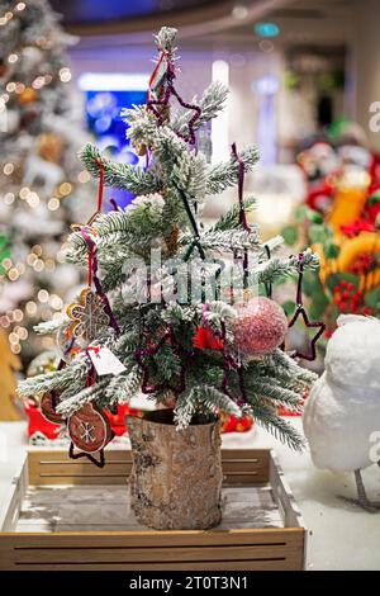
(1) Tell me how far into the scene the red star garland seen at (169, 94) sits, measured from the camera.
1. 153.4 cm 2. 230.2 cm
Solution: 1
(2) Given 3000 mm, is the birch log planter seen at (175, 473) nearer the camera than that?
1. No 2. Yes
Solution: 2
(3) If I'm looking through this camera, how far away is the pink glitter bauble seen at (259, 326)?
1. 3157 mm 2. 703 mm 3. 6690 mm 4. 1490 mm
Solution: 4
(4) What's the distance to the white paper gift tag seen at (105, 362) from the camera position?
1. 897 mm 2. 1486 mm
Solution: 2
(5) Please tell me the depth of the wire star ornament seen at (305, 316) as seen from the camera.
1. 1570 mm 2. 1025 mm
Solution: 1
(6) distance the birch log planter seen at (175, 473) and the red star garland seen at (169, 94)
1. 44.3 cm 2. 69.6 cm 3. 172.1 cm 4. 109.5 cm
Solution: 1
